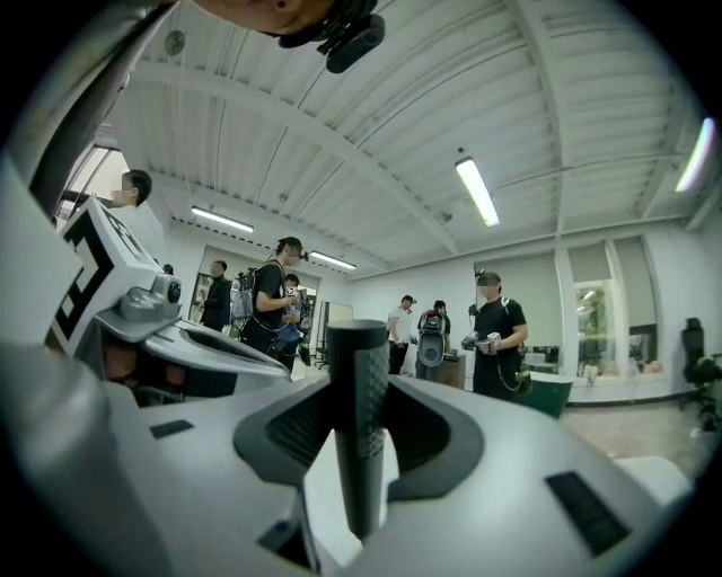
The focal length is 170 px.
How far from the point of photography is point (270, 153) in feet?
5.03

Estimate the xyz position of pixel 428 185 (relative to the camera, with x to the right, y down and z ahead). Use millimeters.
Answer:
(828, -1324, 1878)

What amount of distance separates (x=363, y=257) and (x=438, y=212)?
1.97 metres

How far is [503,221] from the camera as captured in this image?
2.18 m

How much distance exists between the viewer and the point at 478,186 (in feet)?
4.55

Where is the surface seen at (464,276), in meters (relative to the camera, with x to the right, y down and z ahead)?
(2.072, -0.274, 3.171)

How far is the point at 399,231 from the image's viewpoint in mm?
2982

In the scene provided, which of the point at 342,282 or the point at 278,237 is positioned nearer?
the point at 278,237

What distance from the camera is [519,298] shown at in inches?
92.84

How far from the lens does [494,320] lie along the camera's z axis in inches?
45.88

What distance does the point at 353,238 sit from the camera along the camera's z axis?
11.122ft

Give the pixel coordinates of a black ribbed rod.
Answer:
(358, 433)

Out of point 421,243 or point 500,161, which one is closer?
point 500,161

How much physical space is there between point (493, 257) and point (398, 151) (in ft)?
8.65

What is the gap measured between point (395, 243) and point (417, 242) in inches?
18.25

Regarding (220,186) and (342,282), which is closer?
(220,186)

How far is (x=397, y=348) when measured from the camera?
9.122ft

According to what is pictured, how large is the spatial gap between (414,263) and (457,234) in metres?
1.23
